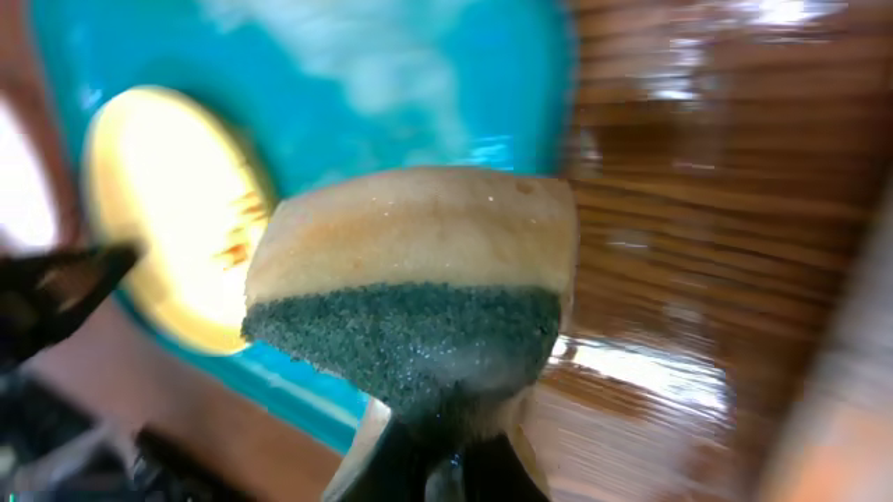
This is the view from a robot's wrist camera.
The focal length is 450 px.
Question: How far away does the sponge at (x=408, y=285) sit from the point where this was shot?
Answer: Maybe 75mm.

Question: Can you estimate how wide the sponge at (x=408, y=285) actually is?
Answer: The sponge at (x=408, y=285): about 60mm.

